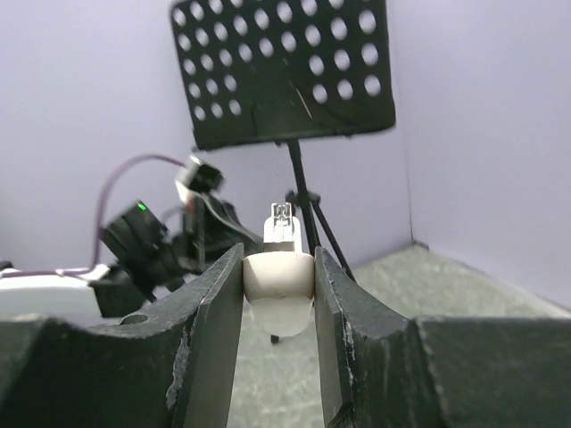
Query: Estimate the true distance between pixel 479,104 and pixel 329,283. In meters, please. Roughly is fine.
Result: Roughly 0.80 meters.
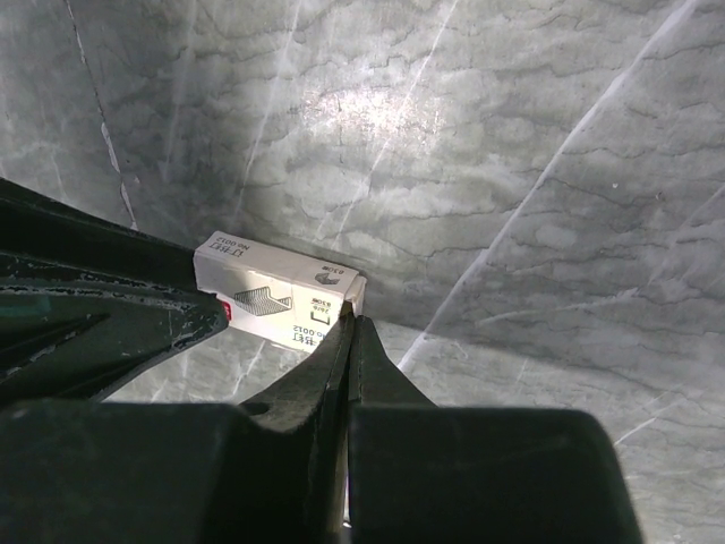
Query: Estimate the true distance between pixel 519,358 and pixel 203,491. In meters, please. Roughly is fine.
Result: Roughly 0.13 meters.
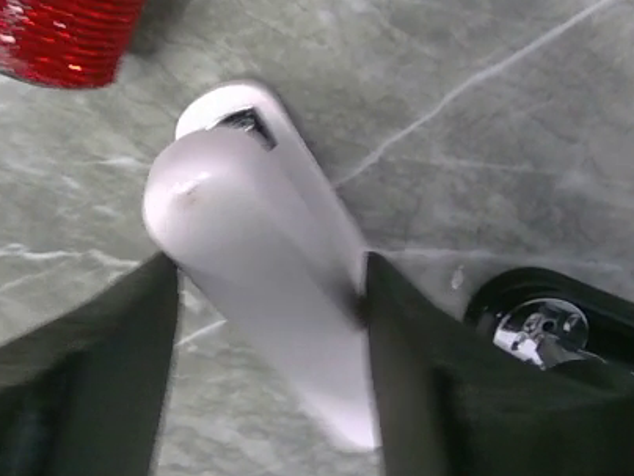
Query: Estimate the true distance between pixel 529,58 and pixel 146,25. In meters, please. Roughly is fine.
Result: Roughly 0.10 meters.
